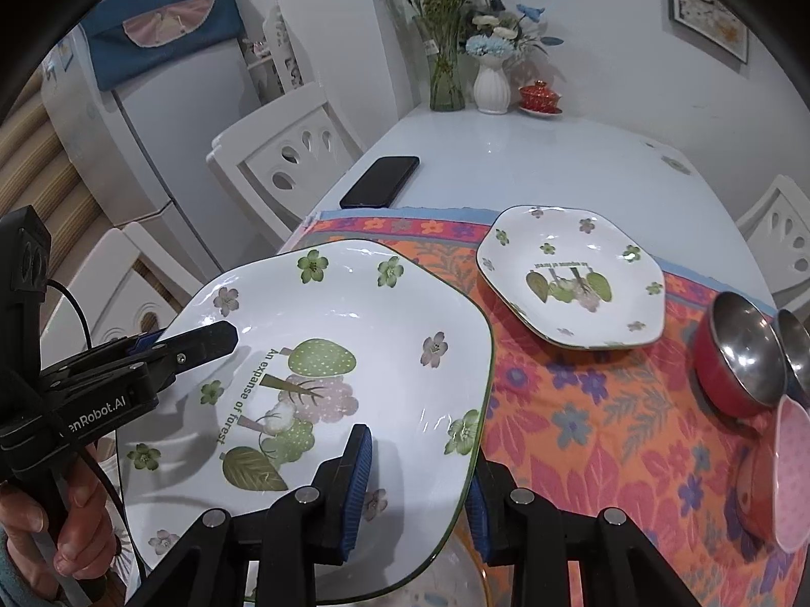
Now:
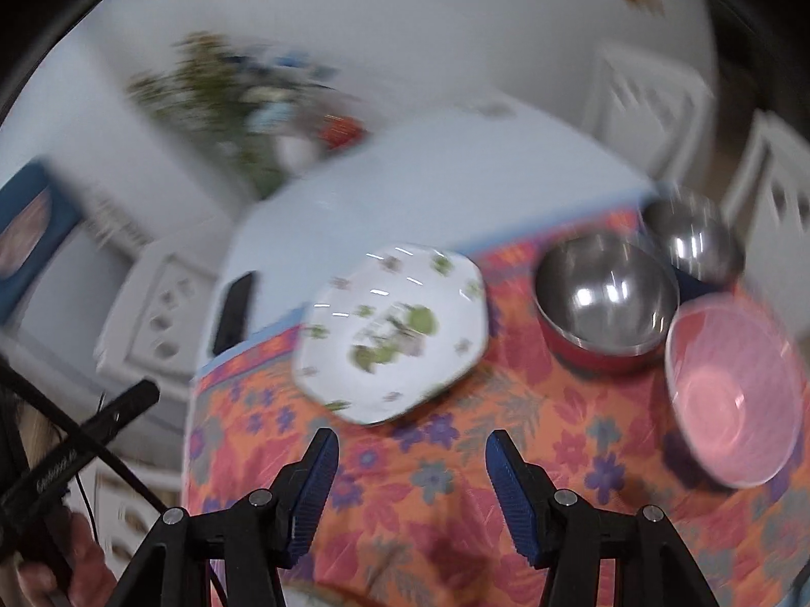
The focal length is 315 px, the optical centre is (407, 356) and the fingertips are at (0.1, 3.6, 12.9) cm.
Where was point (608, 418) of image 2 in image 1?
[706, 448]
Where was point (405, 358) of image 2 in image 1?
[578, 306]
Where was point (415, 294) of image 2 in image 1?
[598, 261]
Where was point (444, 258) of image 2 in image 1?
[636, 249]
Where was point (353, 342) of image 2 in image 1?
[533, 267]
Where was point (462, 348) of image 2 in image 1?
[635, 326]
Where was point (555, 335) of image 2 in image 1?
[713, 358]
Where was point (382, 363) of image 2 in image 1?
[556, 299]
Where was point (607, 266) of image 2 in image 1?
[751, 337]
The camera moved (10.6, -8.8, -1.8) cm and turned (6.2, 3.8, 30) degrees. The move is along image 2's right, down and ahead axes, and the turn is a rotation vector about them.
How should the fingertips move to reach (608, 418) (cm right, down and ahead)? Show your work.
Match in image 1: (706, 448)
Lens distortion: too large to triangulate
Estimated depth ≈ 20.4 cm
Right of the camera ≈ 15.4 cm
Down from the camera ≈ 4.8 cm
Offset = (right, down, depth) - fingertips = (15.4, 4.8, 20.4) - (0.1, 3.6, 12.9) = (15.3, 1.2, 7.5) cm
Between the fingers? no
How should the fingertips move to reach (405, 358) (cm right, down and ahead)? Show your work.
Match in image 1: (578, 306)
Lens distortion: too large to triangulate
Estimated depth ≈ 28.8 cm
Right of the camera = (x - centre x) * depth / focal length = (405 - 407) * 28.8 / 315 = -0.2 cm
Down from the camera = (y - centre y) * depth / focal length = (358 - 356) * 28.8 / 315 = 0.2 cm
Offset = (right, down, depth) - fingertips = (-0.2, 0.2, 28.8) - (0.1, 3.6, 12.9) = (-0.3, -3.4, 15.9) cm
Between the fingers? no
